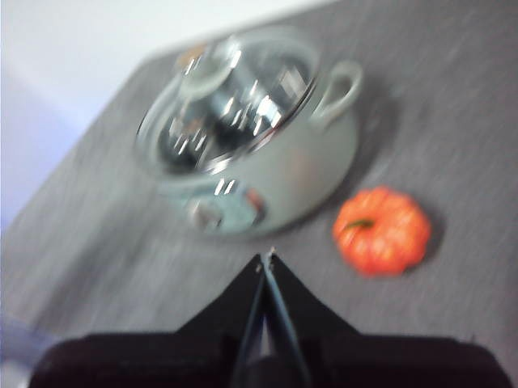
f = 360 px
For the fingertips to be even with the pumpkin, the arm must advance 16.8 centimetres.
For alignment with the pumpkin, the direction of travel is right.
